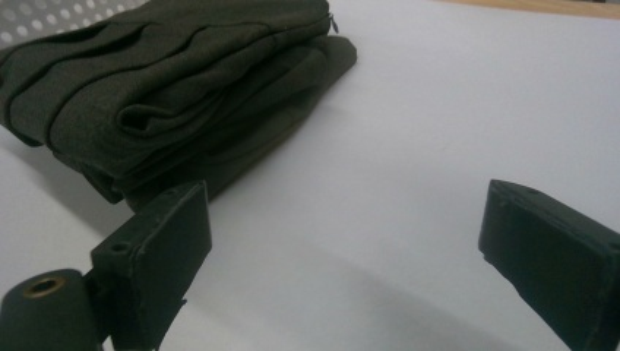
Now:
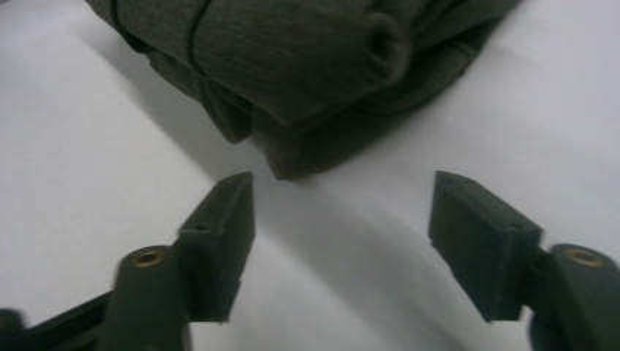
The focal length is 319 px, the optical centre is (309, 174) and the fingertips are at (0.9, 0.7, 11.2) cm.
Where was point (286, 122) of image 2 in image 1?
[117, 175]
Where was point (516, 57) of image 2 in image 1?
[340, 111]
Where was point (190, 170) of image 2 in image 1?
[84, 232]
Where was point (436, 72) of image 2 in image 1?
[262, 129]
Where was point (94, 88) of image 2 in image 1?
[4, 182]
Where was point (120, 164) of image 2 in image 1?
[22, 238]
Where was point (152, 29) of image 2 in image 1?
[29, 129]
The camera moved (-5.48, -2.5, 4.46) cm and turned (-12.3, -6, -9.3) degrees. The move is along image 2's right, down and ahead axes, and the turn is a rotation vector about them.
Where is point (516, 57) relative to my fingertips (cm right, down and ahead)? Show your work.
In image 1: (340, 111)
Lens distortion: small
Without the rotation = (340, 111) rotated by (12.3, 6, 9.3) degrees = (394, 43)
Disparity in x = 394 − 516 = -122 px
Pixels from centre = 394 − 309 = 85 px
Depth = (focal length × move right − pixels from centre × move ahead) / disparity = (319 × (-5.48) − 85 × 4.46) / (-122) = (-1748.12 − 379.1) / (-122) = -2127.22 / (-122) = 17.4 cm
Right of the camera ≈ 11.4 cm
Down from the camera ≈ -6.5 cm
Offset = (right, down, depth) − fingertips = (11.4, -6.5, 17.4) − (0.9, 0.7, 11.2) = (10.5, -7.2, 6.2) cm
If I closed now, would that point be between the fingertips? no
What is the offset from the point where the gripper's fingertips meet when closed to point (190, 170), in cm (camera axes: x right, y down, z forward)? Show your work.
In image 1: (84, 232)
Lens distortion: small
Without the rotation = (84, 232) rotated by (12.3, 6, 9.3) degrees = (131, 130)
Disparity in x = 131 − 190 = -59 px
Pixels from centre = 131 − 309 = -178 px
Depth = (focal length × move right − pixels from centre × move ahead) / disparity = (319 × (-5.48) − (-178) × 4.46) / (-59) = (-1748.12 − (-793.88)) / (-59) = -954.24 / (-59) = 16.2 cm
Right of the camera = (x − centre x) × depth / focal length = (190 − 309) × 16.2 / 319 = -6.0 cm
Down from the camera = (y − centre y) × depth / focal length = (170 − 174) × 16.2 / 319 = -0.2 cm
Offset = (right, down, depth) − fingertips = (-6.0, -0.2, 16.2) − (0.9, 0.7, 11.2) = (-6.9, -0.9, 5.0) cm
If I closed now, would that point be between the fingertips? no
